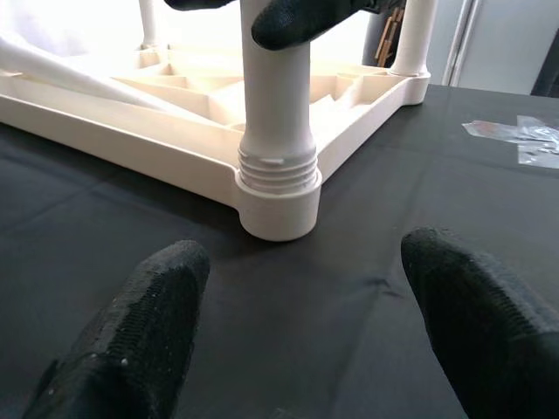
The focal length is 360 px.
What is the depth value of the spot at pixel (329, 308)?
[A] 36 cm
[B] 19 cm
B
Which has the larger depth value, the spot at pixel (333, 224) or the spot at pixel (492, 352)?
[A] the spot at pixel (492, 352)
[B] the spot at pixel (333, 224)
B
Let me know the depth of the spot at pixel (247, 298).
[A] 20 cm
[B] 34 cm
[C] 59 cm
A
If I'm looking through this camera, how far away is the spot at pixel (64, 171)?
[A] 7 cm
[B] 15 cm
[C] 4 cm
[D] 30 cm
D
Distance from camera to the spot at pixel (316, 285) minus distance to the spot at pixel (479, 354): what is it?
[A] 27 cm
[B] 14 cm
B
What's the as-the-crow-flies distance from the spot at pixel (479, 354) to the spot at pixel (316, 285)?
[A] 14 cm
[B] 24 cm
A
